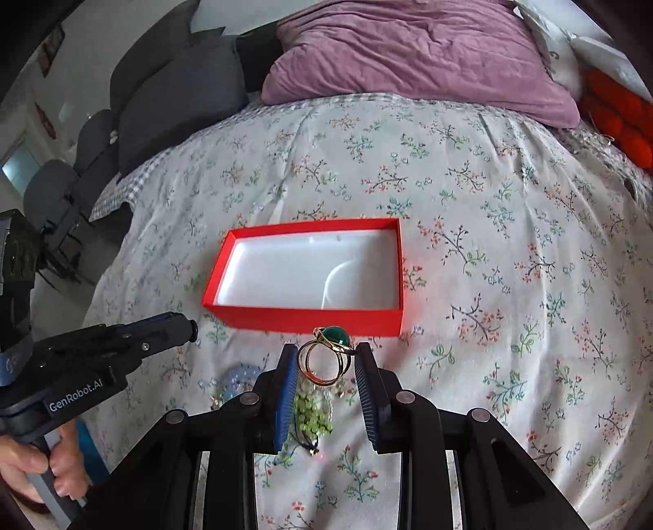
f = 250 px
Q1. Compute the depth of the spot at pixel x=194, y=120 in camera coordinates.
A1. Roughly 58.6 centimetres

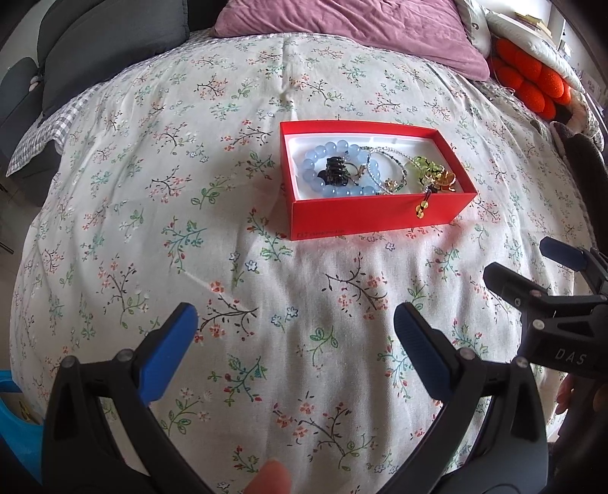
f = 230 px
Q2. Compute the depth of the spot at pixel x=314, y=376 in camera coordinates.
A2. Roughly 14.9 centimetres

